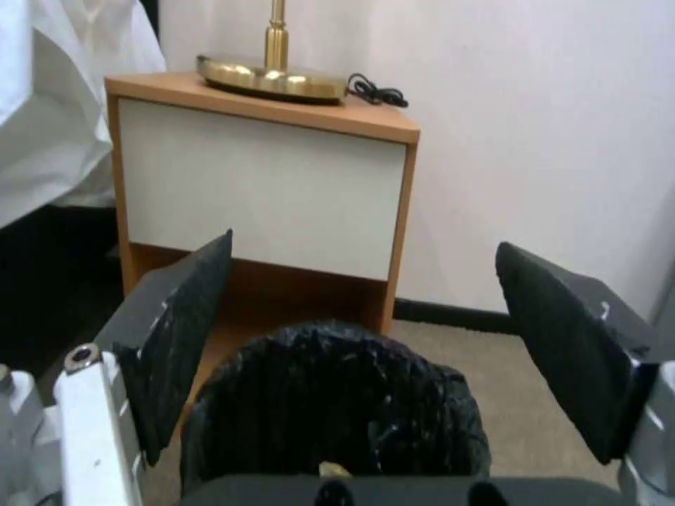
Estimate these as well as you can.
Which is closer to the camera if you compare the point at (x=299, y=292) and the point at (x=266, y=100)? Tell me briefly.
The closer one is the point at (x=266, y=100).

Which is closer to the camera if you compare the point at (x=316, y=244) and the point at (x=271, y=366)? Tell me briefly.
The closer one is the point at (x=271, y=366).

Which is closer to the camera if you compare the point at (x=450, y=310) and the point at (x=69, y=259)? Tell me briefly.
The closer one is the point at (x=69, y=259).

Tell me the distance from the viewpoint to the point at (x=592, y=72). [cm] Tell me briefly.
The camera is 77.2 cm from the point at (x=592, y=72).

